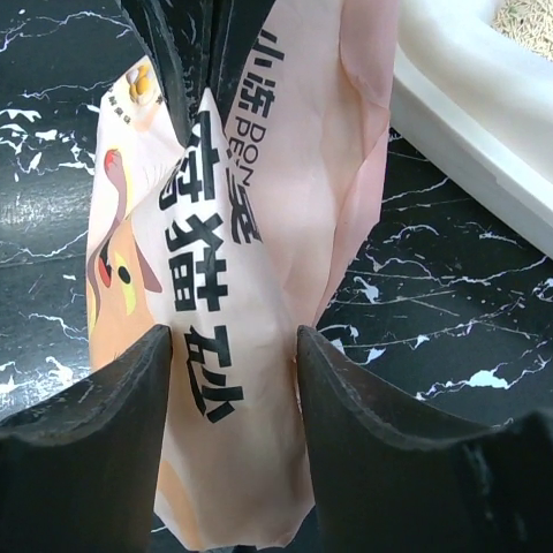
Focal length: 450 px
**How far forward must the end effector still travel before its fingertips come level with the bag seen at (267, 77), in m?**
0.088 metres

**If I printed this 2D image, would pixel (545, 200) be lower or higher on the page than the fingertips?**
higher

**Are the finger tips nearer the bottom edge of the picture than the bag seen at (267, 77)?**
yes

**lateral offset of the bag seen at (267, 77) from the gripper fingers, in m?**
0.012 metres to the right

